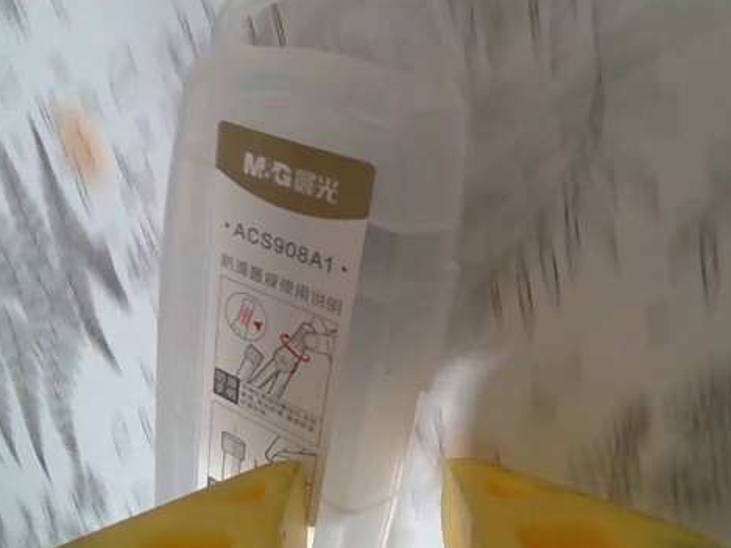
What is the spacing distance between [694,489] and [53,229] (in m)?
0.144

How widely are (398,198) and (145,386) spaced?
87mm

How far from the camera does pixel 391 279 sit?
0.097 meters

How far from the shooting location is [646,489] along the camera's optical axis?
0.083 m

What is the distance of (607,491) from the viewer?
0.087 metres

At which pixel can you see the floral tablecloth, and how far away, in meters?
(677, 164), 0.070 meters

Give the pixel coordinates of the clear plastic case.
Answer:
[318, 273]

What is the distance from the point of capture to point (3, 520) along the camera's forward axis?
220 millimetres

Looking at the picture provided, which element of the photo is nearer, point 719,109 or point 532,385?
point 719,109

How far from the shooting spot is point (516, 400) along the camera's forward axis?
0.297 ft

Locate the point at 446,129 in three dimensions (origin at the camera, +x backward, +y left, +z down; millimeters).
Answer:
(-85, -11, -20)

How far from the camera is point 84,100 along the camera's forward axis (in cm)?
12.9

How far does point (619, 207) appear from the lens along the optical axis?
0.075 meters

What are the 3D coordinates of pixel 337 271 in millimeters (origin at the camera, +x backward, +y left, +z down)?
(-102, 5, 0)

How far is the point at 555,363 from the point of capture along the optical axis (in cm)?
8.6

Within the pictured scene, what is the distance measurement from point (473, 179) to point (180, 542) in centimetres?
5.9

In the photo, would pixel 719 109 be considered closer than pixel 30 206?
Yes

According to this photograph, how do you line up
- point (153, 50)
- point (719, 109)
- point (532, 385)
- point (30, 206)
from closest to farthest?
point (719, 109) < point (532, 385) < point (153, 50) < point (30, 206)

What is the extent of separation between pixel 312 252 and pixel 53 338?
0.099 meters
